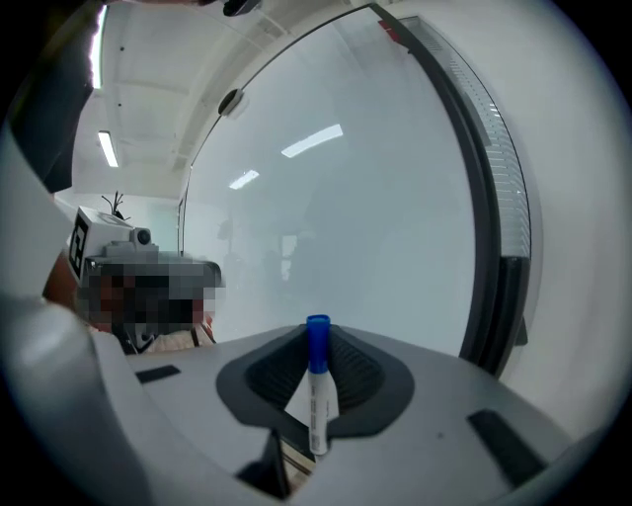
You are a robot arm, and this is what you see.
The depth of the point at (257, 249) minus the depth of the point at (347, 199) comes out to 9.6 cm.
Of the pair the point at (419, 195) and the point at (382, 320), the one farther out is the point at (382, 320).
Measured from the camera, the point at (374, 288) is 12.9 cm away.
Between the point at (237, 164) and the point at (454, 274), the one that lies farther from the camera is the point at (237, 164).
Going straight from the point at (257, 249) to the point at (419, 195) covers 23.0 cm.
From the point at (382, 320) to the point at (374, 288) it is 3.2 cm.
